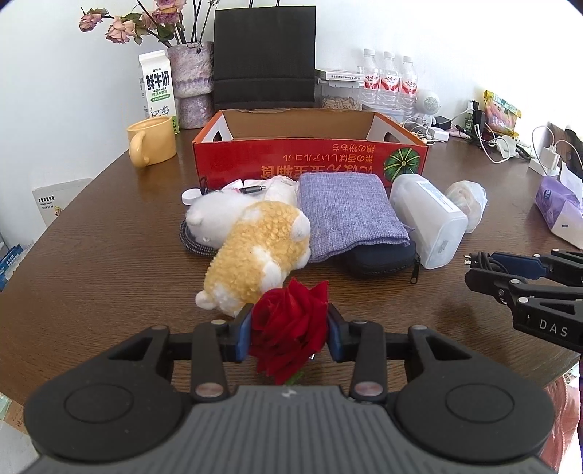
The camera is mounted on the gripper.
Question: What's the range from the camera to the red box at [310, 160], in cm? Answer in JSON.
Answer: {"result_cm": 34.3}

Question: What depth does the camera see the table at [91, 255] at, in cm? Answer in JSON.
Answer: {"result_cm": 25.5}

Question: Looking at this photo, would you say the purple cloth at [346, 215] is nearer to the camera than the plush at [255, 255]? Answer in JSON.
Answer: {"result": false}

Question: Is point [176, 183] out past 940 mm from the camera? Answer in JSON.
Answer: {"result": false}

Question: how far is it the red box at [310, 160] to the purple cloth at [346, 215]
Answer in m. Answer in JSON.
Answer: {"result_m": 0.135}

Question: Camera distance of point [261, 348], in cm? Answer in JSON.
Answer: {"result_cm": 12.5}

